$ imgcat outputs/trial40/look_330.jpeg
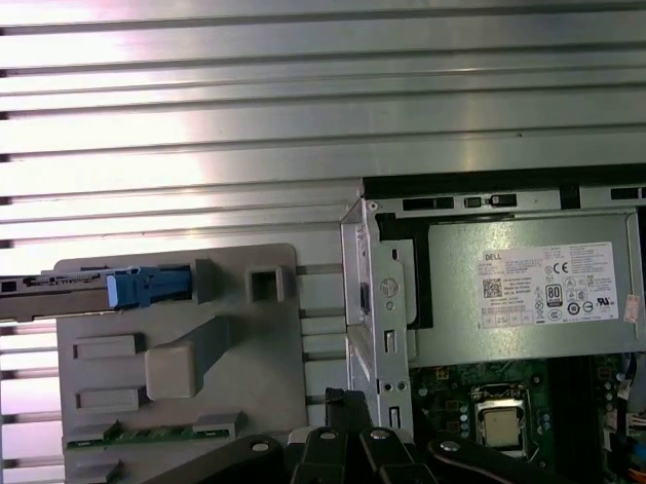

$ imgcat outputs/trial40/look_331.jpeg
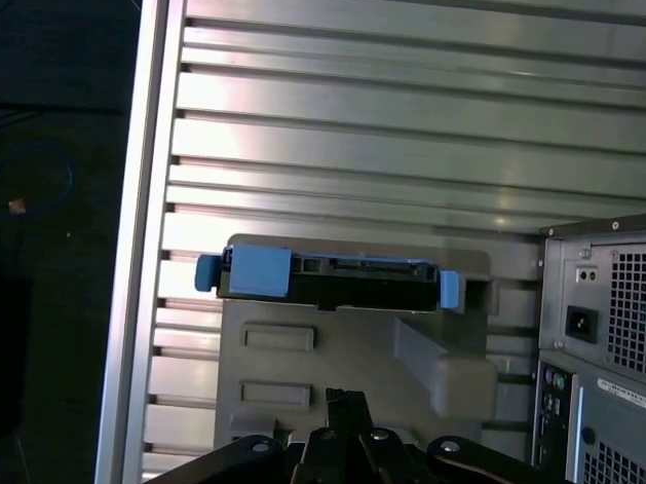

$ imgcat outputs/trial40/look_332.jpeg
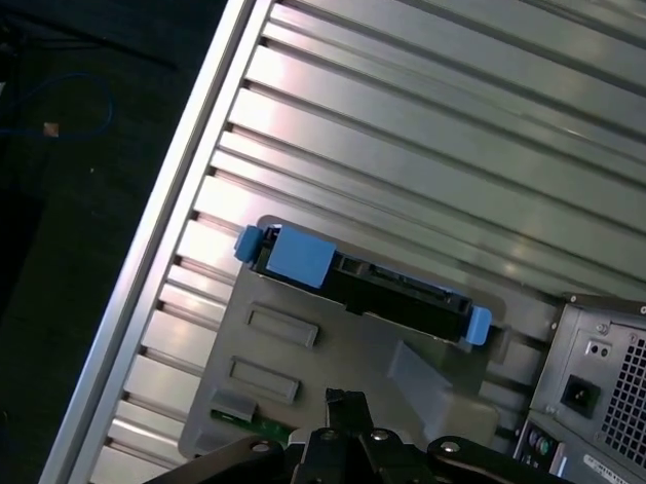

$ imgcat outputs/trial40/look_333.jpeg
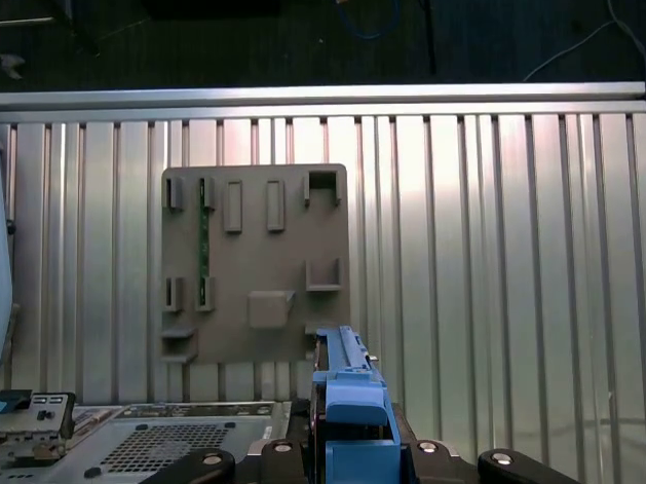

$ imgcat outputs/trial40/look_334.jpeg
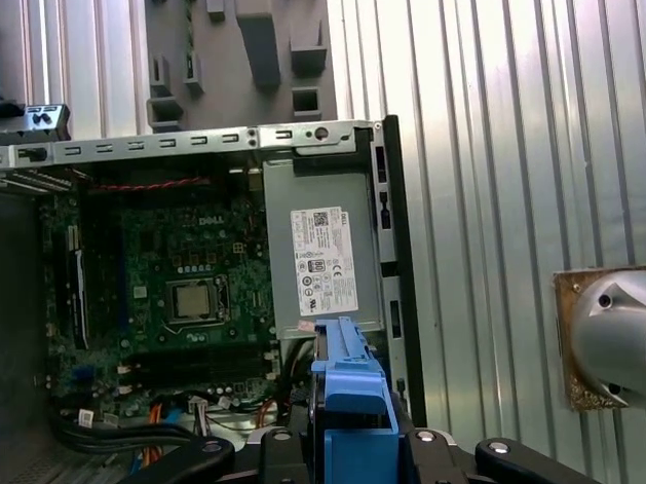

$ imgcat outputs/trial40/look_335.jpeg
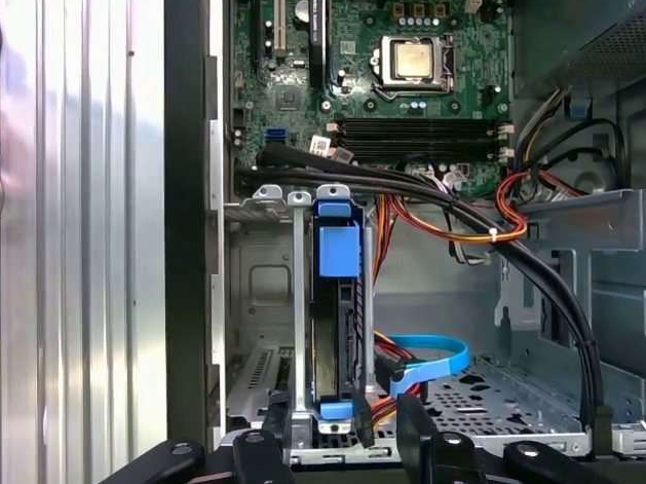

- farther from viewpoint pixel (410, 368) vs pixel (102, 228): pixel (102, 228)
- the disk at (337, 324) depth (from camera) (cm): 21.7
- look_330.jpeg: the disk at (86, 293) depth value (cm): 21.6
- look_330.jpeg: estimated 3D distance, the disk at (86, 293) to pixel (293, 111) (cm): 24.4
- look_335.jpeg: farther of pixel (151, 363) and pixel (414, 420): pixel (151, 363)
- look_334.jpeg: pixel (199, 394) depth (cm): 41.3
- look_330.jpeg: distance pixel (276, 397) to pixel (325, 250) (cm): 14.0
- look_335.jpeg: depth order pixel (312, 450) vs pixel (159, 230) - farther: pixel (159, 230)
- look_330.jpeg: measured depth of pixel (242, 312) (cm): 36.6
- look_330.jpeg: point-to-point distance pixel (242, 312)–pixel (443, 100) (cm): 27.3
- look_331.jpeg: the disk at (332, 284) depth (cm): 18.2
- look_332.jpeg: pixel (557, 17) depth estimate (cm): 35.0
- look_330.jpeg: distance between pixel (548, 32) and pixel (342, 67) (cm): 20.4
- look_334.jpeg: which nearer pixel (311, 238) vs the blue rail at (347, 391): blue rail at (347, 391)
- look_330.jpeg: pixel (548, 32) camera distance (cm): 39.1
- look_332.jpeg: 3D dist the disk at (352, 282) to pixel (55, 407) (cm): 129.2
